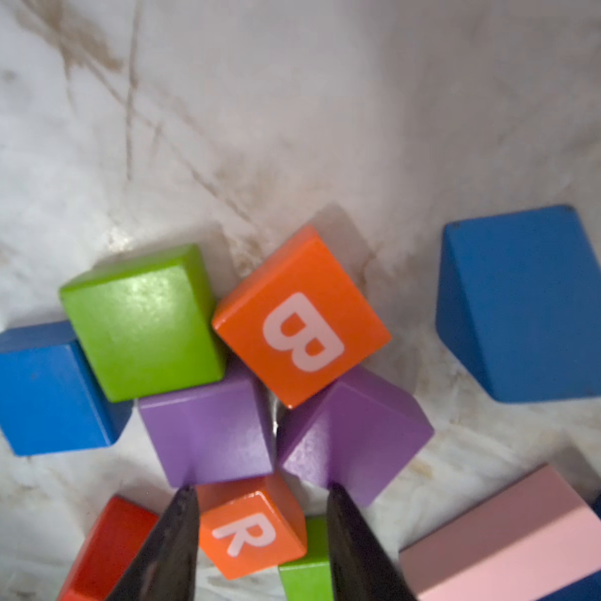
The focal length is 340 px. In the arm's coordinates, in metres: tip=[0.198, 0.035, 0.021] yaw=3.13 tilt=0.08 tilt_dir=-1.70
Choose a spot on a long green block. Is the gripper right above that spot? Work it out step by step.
Long green block: pixel (140, 305)
Spot straight below the gripper: (263, 504)
Gap right in the image: about -0.027 m
Gap up in the image: about 0.057 m
Image right, in the arm's axes = (cos(yaw), sin(yaw)) = (cos(3.13), sin(3.13)) = (-1.000, 0.012)
Image up, in the arm's axes = (-sin(yaw), cos(yaw)) = (-0.012, -1.000)
Move = gap right * image right + gap up * image up = -0.027 * (-1.000, 0.012) + 0.057 * (-0.012, -1.000) = (0.026, -0.057) m
Goal = tip + move = (0.198, 0.035) + (0.026, -0.057) = (0.224, -0.022) m
Distance to move = sqrt(0.026^2 + (-0.057)^2) = 0.063 m
Lined up (within 0.02 m)? 0.063 >= 0.02, so no
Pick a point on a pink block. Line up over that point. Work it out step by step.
Pink block: pixel (531, 541)
Spot straight below the gripper: (263, 504)
Gap right in the image: about 0.078 m
Gap up in the image: about -0.012 m
Image right, in the arm's axes = (cos(yaw), sin(yaw)) = (cos(3.13), sin(3.13)) = (-1.000, 0.012)
Image up, in the arm's axes = (-sin(yaw), cos(yaw)) = (-0.012, -1.000)
Move = gap right * image right + gap up * image up = 0.078 * (-1.000, 0.012) + (-0.012) * (-0.012, -1.000) = (-0.078, 0.013) m
Goal = tip + move = (0.198, 0.035) + (-0.078, 0.013) = (0.120, 0.048) m
Distance to move = sqrt((-0.078)^2 + 0.013^2) = 0.079 m
Lined up before moving (within 0.02 m)? 0.079 >= 0.02, so no
